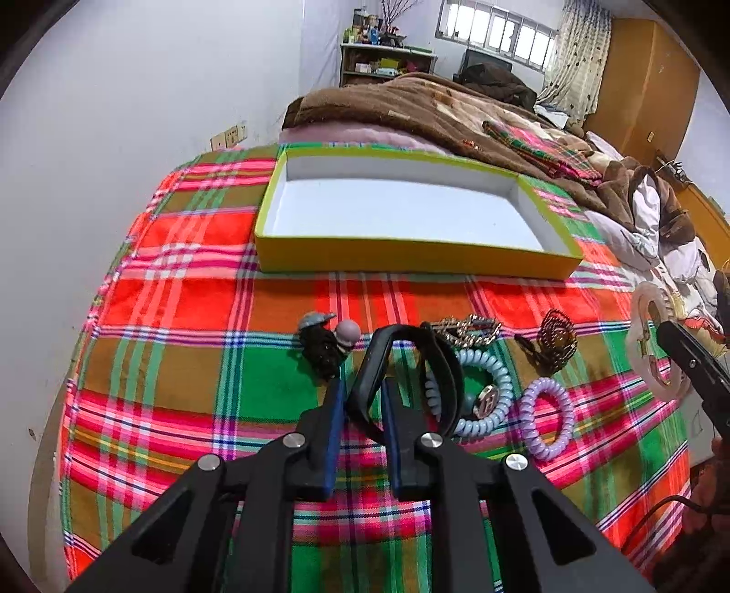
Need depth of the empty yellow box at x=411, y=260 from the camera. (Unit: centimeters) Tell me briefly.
The empty yellow box at x=411, y=260 sits about 19.0 cm away.
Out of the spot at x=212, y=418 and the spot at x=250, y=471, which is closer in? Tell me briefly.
Closer: the spot at x=250, y=471
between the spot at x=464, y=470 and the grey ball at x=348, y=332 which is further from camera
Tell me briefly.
The grey ball at x=348, y=332 lies farther out.
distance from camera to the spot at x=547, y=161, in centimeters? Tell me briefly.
Approximately 50.0 cm.
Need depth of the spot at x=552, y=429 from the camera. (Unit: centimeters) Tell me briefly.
Estimated at 13.7 cm.
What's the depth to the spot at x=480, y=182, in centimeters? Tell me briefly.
Close to 28.6 cm.
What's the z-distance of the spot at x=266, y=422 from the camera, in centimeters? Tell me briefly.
Estimated at 13.3 cm.
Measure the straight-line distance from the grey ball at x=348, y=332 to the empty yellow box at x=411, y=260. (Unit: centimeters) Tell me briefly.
The distance is about 7.2 cm.
